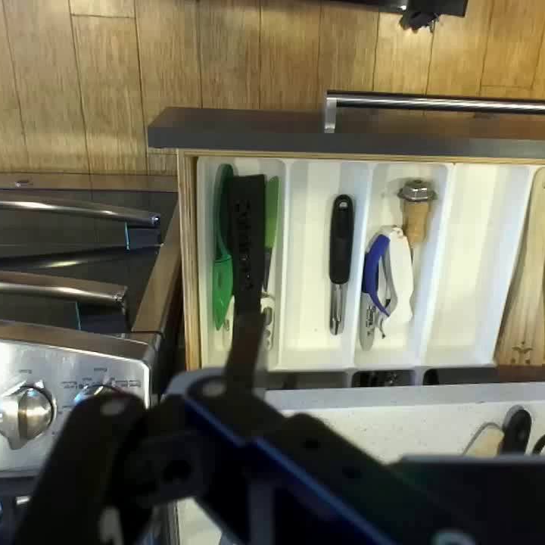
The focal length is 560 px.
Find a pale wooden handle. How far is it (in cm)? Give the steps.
Pixel: (415, 209)
Edges: (416, 201), (416, 245)
Apparent size = 245 - 201 = 44 px
True size ≈ 5.5 cm
Distance from the camera = focal length * true size / apparent size = 560 * 5.5 / 44 = 70.0 cm
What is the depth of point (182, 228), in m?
0.63
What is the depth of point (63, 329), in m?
0.57
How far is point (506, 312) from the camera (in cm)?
76.7
